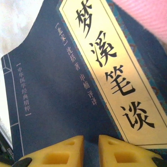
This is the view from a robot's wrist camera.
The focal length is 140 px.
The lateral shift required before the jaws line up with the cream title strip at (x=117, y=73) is 1.2 centimeters to the right.
